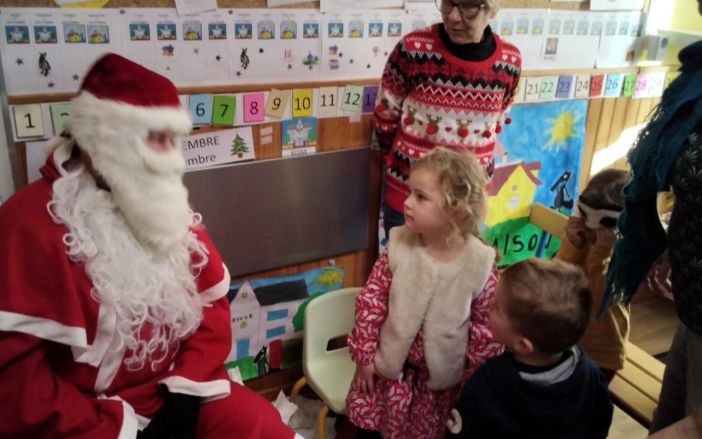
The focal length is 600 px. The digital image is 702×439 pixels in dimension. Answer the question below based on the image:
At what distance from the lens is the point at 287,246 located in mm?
1914

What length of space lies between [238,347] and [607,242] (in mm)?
1187

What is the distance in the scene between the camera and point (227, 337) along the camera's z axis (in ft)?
4.72

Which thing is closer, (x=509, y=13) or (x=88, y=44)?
(x=88, y=44)

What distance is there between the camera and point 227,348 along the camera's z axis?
1438 millimetres

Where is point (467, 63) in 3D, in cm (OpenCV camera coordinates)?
(32, -44, 167)

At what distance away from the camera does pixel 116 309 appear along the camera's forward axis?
119 centimetres

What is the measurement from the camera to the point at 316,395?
2.18 meters

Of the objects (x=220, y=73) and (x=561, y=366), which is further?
(x=220, y=73)

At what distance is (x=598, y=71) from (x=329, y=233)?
4.16ft

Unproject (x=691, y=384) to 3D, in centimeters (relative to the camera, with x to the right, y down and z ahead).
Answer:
(69, 34, 121)

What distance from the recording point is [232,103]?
1.67 m

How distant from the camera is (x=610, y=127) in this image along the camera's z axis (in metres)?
2.50

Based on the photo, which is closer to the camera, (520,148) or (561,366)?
(561,366)

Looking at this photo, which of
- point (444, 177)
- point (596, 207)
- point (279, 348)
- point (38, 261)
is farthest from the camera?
point (279, 348)

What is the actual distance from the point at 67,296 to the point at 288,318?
3.22 ft

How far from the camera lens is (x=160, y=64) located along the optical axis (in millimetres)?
1562

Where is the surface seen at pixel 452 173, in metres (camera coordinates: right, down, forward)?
(0.23, -0.10, 1.37)

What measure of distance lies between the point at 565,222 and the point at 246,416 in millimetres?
1394

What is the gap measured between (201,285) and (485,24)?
3.36ft

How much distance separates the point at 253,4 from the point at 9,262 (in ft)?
3.07

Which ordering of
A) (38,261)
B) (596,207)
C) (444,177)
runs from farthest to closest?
(596,207) → (444,177) → (38,261)

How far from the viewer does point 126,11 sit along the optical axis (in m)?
1.48
